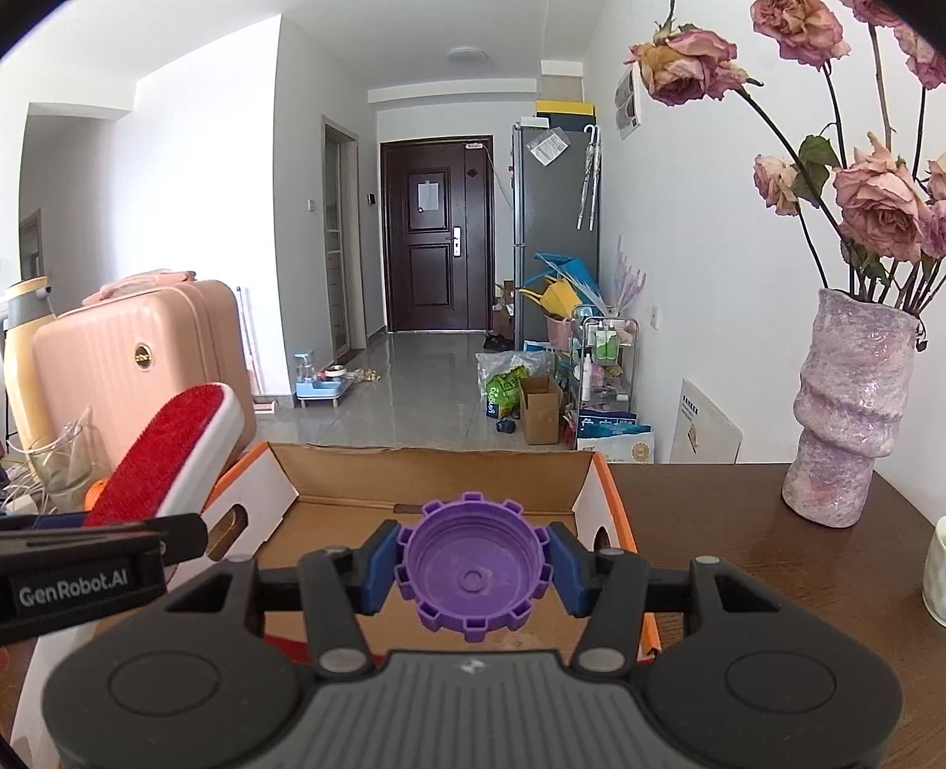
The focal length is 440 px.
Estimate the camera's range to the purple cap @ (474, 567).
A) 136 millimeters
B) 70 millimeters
A
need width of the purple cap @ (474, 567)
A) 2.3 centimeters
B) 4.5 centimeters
B
